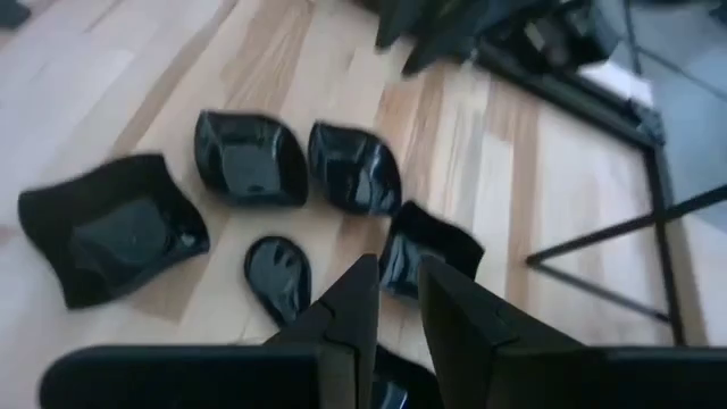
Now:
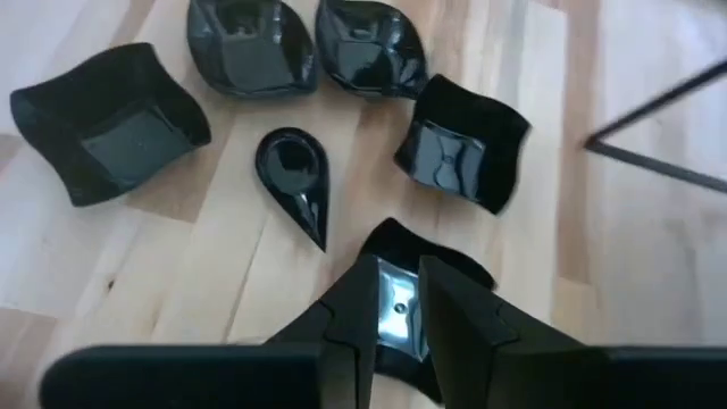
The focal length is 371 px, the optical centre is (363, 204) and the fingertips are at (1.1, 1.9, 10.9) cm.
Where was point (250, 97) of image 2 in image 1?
[244, 203]
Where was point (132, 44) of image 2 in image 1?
[144, 155]
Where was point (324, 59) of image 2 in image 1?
[314, 176]
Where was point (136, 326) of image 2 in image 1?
out of view
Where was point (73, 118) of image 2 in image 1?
[75, 218]
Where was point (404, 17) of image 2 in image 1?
[385, 148]
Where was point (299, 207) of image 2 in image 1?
[281, 312]
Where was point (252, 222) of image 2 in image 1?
[235, 324]
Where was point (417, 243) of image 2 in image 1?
[384, 358]
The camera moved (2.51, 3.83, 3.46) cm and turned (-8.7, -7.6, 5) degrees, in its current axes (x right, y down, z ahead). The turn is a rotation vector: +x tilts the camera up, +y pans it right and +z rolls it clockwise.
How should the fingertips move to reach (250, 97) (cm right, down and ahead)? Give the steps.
Same point in image 1: (244, 203)
Lens distortion: small
Corrected for the turn = (244, 203) rotated by (8.7, 7.6, -5) degrees = (293, 155)
Shift in y = 155 - 97 = 58 px
Pixels from centre = 155 - 204 = -49 px
Depth = (focal length * move down - pixels from centre * move ahead) / shift = (371 * 3.83 - (-49) * 3.46) / 58 = (1420.93 - (-169.54)) / 58 = 1590.47 / 58 = 27.4 cm
Right of the camera = (x - centre x) * depth / focal length = (250 - 363) * 27.4 / 371 = -8.3 cm
Down from the camera = (y - centre y) * depth / focal length = (97 - 204) * 27.4 / 371 = -7.9 cm
From the fingertips = (right, down, depth) - fingertips = (-8.3, -7.9, 27.4) - (1.1, 1.9, 10.9) = (-9.4, -9.8, 16.5) cm
Between the fingers? no
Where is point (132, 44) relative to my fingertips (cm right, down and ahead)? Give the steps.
Same point in image 1: (144, 155)
Lens distortion: small
Corrected for the turn = (144, 155) rotated by (8.7, 7.6, -5) degrees = (195, 118)
Shift in y = 118 - 44 = 74 px
Pixels from centre = 118 - 204 = -86 px
Depth = (focal length * move down - pixels from centre * move ahead) / shift = (371 * 3.83 - (-86) * 3.46) / 74 = (1420.93 - (-297.56)) / 74 = 1718.49 / 74 = 23.2 cm
Right of the camera: about -14.6 cm
Down from the camera: about -10.1 cm
From the fingertips = (right, down, depth) - fingertips = (-14.6, -10.1, 23.2) - (1.1, 1.9, 10.9) = (-15.7, -12.0, 12.3) cm
Between the fingers? no
